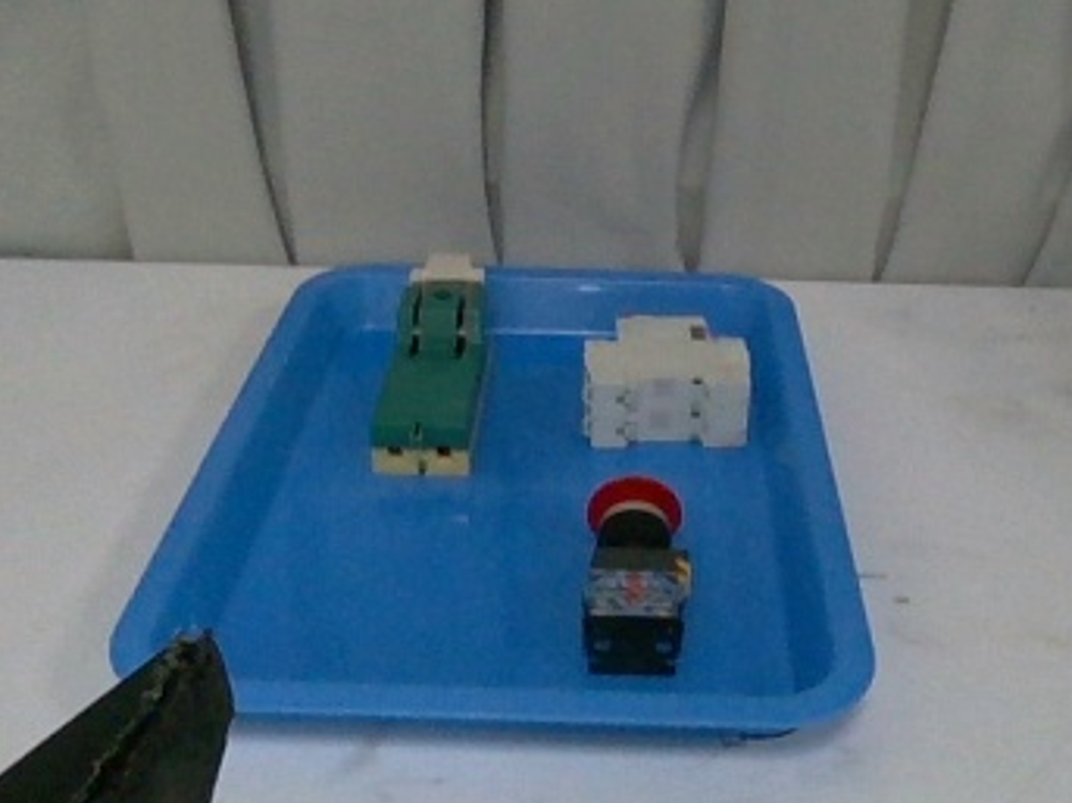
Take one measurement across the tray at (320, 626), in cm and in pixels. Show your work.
Physical span ~ 26.1 cm
Edges: (191, 485), (841, 511)
Apparent span = sqrt((841 - 191)**2 + (511 - 485)**2) = 651 px
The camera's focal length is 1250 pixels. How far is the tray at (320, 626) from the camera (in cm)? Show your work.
Distance from the camera = focal length * physical span / apparent span = 1250 * 26.1 / 651 = 50.1 cm
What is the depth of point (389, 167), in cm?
67.7
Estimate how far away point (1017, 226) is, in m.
0.701
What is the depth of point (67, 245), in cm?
71.3
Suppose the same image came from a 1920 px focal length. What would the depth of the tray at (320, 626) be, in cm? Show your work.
Distance from the camera = focal length * physical span / apparent span = 1920 * 26.1 / 651 = 77.0 cm
